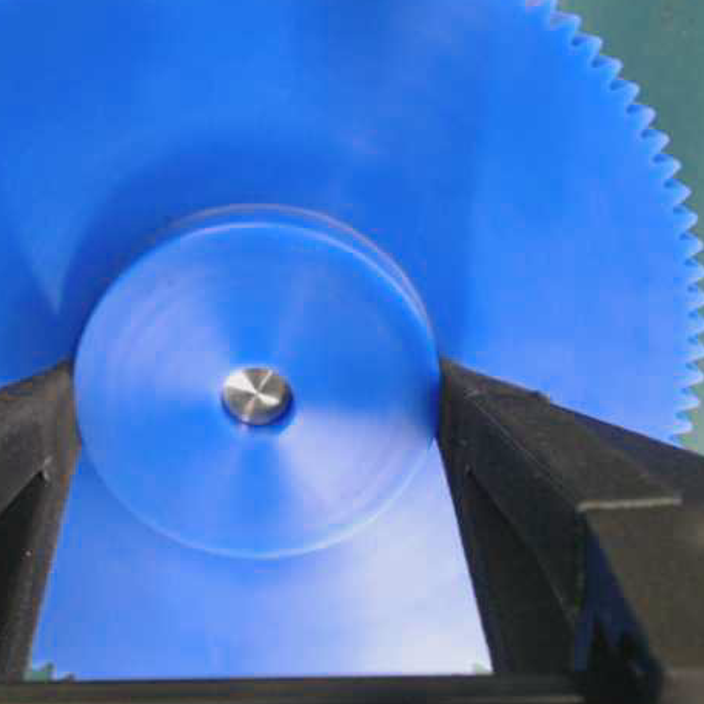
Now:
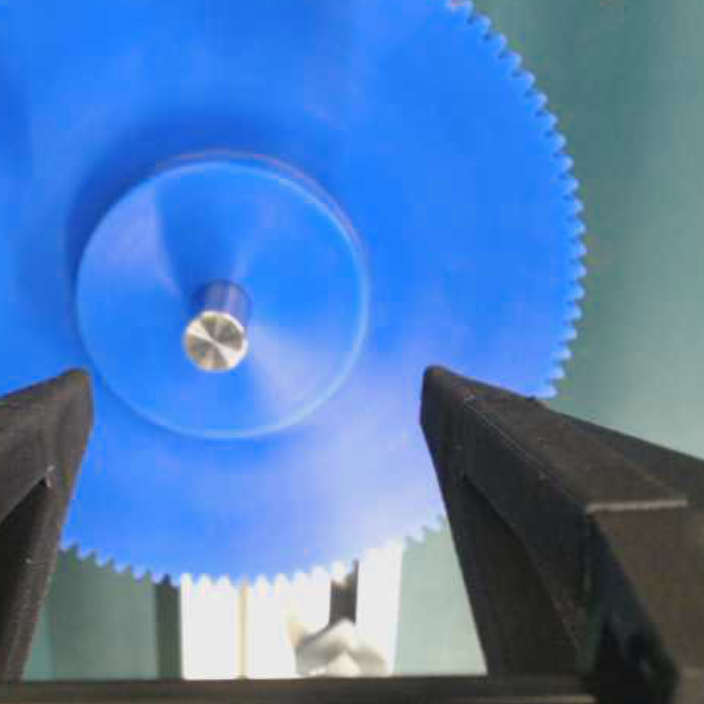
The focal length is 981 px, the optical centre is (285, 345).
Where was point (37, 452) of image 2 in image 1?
on the gripper
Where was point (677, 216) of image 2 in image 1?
out of view
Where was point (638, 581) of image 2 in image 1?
on the gripper
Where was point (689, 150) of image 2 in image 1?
out of view
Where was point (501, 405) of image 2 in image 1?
on the gripper
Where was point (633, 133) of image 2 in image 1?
out of view
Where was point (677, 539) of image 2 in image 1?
on the gripper
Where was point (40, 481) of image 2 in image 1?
on the gripper
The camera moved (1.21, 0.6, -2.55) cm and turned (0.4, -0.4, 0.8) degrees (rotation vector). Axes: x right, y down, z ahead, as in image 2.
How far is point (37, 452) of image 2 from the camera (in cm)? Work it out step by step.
In image 1: it moves with the camera, so can't triangulate
Depth by eye ≈ 14.3 cm
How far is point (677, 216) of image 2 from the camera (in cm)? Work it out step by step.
In image 1: out of view, so can't triangulate
Depth by eye ≈ 26.2 cm
